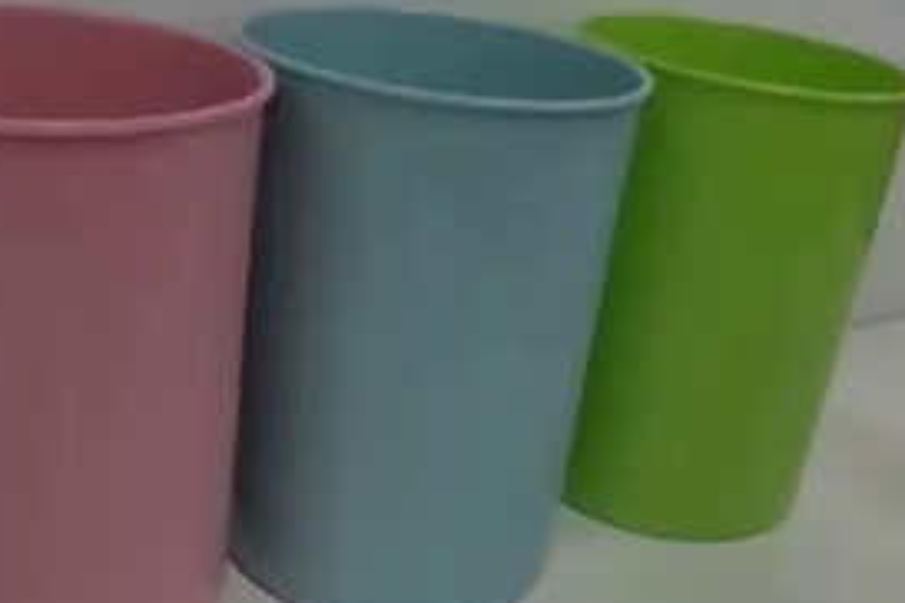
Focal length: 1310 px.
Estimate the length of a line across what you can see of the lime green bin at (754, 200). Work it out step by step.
True size ≈ 25.9 cm
Edge pixels: (730, 536), (752, 27)
Size in pixels = √((752 - 730)² + (536 - 27)²) = 509 px
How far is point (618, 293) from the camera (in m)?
0.60
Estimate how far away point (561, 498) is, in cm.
60.9
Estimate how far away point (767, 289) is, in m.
0.59
